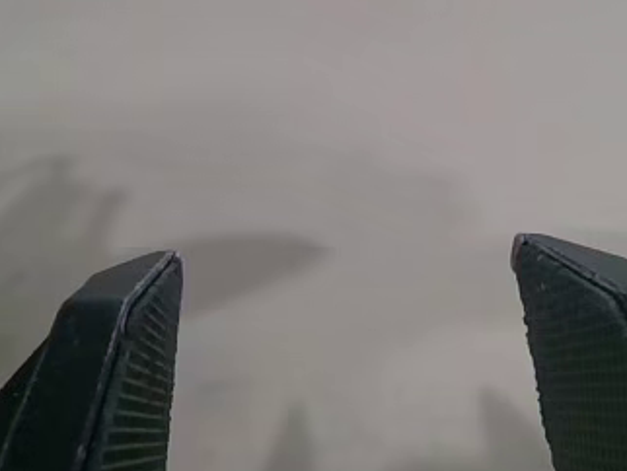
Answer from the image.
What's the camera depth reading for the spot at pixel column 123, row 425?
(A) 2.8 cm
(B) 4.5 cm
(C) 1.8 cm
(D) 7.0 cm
D

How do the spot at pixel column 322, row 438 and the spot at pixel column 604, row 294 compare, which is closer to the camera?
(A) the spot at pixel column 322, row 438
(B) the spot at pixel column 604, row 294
B

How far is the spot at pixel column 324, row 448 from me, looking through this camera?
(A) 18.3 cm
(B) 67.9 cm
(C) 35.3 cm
A

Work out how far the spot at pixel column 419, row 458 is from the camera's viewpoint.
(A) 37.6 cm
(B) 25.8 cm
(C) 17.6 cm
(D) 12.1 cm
C

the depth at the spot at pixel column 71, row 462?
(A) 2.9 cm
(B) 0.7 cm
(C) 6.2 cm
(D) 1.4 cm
C

